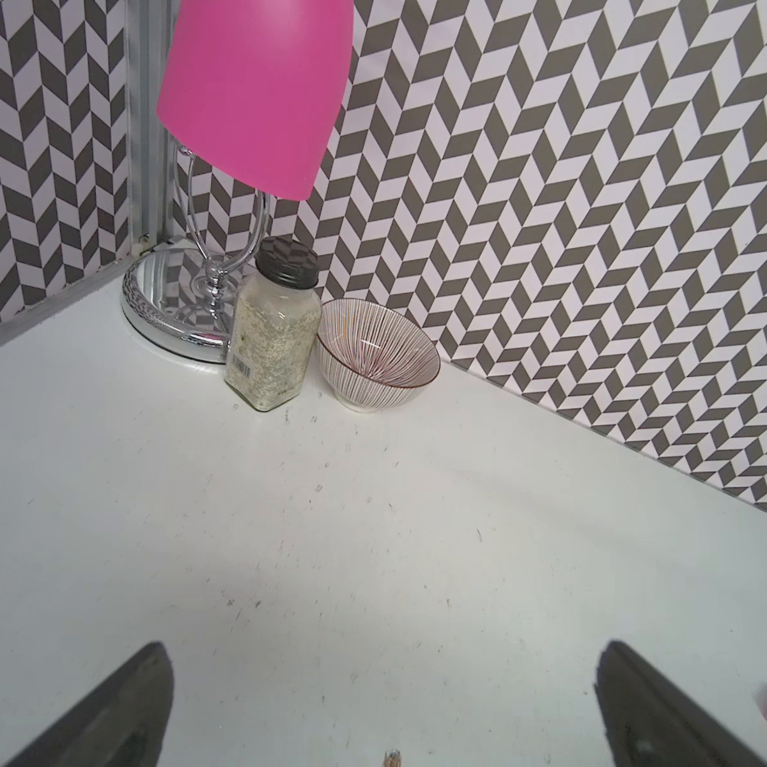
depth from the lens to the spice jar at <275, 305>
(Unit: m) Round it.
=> Approximately 0.29m.
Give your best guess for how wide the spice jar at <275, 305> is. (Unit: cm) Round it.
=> 6cm wide.
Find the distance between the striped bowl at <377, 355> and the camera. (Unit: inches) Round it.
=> The camera is 16in from the striped bowl at <377, 355>.
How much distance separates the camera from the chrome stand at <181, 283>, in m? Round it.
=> Approximately 0.39m.
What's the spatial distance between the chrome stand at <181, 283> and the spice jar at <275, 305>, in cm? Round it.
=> I'd say 15cm.
